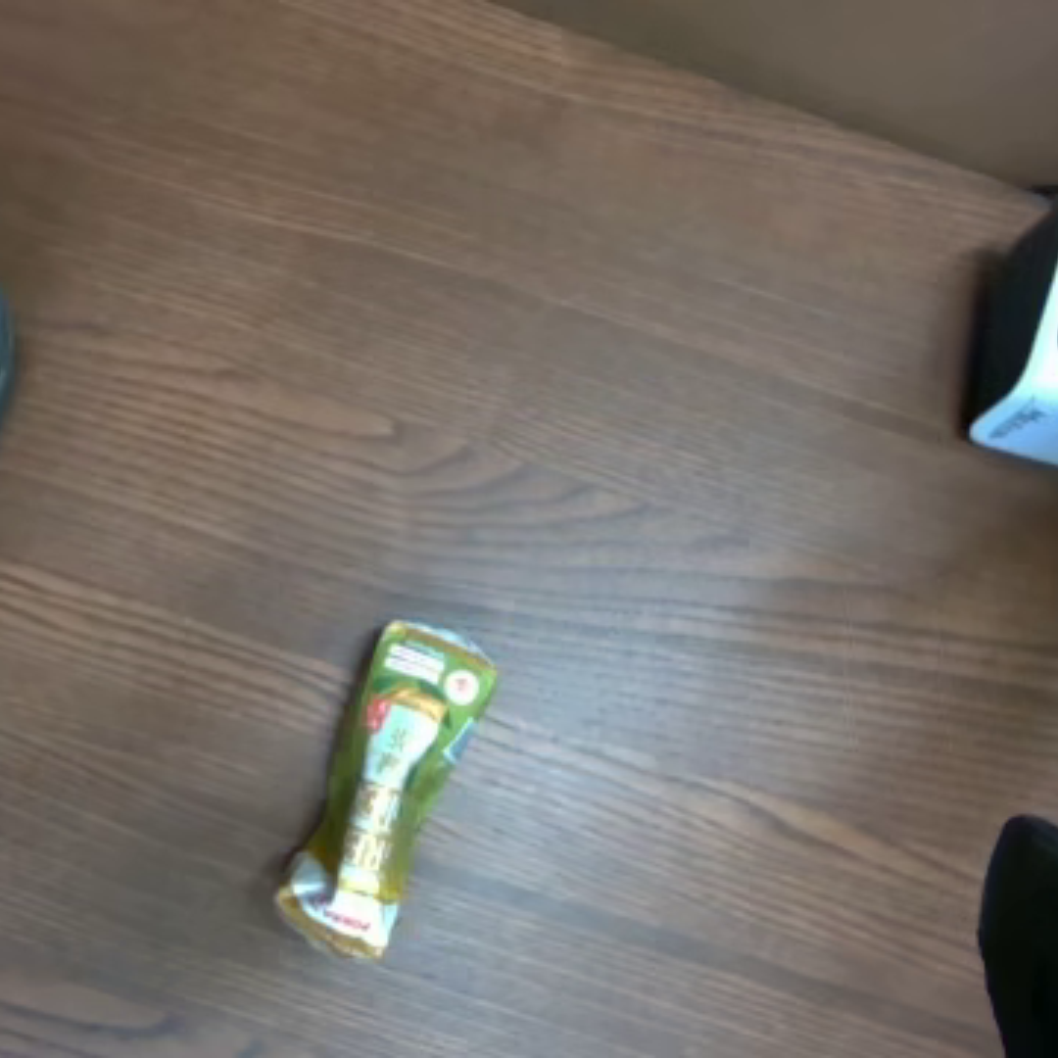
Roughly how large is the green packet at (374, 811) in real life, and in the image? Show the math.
Physical span ~ 13.6 cm
Opposite edges: (319, 944), (449, 632)
Apparent span = sqrt((449 - 319)**2 + (944 - 632)**2) = 338 px
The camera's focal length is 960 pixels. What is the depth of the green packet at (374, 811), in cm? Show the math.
Depth = focal length * physical span / apparent span = 960 * 13.6 / 338 = 38.6 cm
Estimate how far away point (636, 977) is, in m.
0.430
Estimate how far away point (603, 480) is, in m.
0.479
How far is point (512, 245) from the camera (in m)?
0.501
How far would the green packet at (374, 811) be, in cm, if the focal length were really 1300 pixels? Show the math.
Depth = focal length * physical span / apparent span = 1300 * 13.6 / 338 = 52.3 cm
